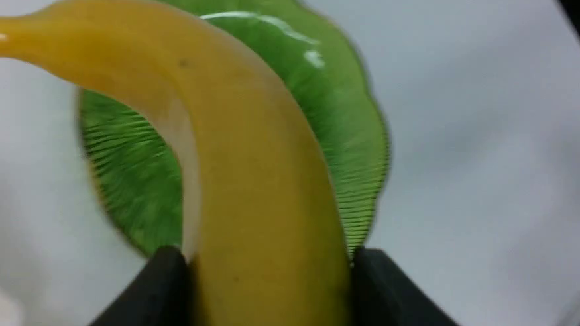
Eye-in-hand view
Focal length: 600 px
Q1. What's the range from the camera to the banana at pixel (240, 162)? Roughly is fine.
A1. The depth is 12 cm.

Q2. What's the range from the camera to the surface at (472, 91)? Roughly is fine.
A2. The depth is 66 cm.

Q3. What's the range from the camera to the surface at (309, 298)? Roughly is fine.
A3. The depth is 10 cm.

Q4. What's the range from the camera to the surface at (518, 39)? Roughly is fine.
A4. The depth is 73 cm.

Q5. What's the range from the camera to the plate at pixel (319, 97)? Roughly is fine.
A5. The depth is 52 cm.

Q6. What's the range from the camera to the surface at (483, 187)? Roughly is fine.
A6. The depth is 62 cm.

